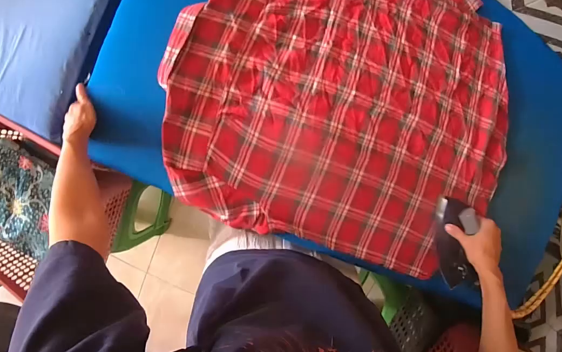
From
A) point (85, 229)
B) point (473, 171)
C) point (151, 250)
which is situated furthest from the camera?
point (151, 250)

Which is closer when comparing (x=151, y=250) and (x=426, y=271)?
(x=426, y=271)

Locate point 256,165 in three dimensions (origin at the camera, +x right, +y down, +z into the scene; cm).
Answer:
(-4.5, -2.0, 60.8)

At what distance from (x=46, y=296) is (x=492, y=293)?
23.10 inches

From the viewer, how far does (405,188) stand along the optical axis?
0.625m

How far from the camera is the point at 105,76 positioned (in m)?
0.562

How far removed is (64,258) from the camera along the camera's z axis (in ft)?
0.855

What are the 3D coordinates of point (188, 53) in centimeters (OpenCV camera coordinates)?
(-16.1, -21.9, 55.1)

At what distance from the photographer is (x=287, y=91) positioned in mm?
585

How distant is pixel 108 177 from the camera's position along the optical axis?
694 millimetres

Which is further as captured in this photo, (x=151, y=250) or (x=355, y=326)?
(x=151, y=250)

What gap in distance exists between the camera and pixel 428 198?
63.2cm

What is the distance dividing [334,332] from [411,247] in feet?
1.285

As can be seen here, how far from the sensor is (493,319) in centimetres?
40.0

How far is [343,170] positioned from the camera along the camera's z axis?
2.052 feet

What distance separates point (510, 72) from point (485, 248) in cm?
42.3

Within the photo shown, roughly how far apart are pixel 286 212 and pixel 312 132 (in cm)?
15.5

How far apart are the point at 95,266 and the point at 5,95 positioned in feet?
1.902

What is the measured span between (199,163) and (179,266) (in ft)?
3.657

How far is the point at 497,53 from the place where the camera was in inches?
23.07

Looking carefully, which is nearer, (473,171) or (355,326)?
(355,326)

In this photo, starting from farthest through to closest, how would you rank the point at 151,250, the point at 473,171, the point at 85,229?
the point at 151,250
the point at 473,171
the point at 85,229

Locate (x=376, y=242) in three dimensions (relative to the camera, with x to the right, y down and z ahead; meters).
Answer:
(0.195, 0.132, 0.642)
